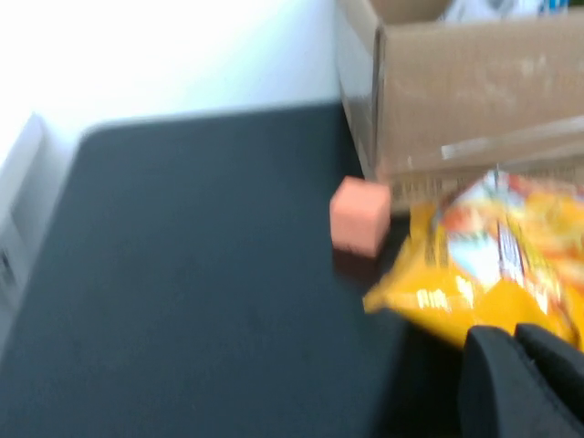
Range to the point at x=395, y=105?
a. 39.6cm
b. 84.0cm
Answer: a
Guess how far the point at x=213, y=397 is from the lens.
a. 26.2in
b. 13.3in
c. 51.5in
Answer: b
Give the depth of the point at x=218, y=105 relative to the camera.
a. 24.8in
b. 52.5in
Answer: a
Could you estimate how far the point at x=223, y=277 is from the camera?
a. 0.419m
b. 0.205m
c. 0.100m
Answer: a
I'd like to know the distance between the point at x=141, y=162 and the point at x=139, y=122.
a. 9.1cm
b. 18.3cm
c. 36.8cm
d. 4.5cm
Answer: a
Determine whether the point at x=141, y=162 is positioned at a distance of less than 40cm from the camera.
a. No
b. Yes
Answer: a
